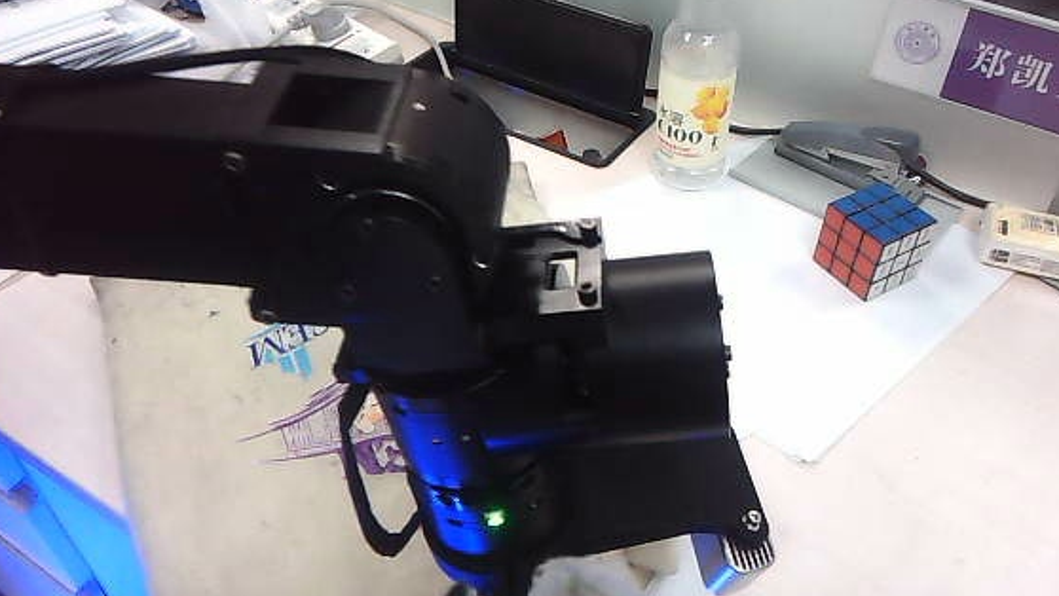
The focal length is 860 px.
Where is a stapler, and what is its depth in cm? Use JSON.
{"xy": [847, 152], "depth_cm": 76.6}
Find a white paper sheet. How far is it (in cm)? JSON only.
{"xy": [818, 355], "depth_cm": 61.8}
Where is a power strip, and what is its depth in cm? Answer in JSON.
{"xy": [287, 0], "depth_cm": 93.2}
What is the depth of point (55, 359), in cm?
58.6
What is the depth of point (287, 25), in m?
0.870
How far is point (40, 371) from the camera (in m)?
0.578
